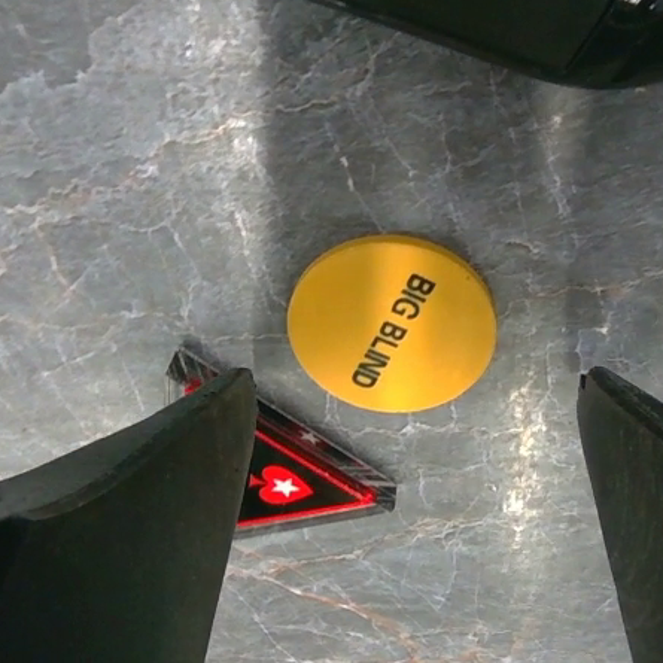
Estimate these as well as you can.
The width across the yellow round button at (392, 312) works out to 0.05 metres.
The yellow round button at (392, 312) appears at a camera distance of 0.14 metres.
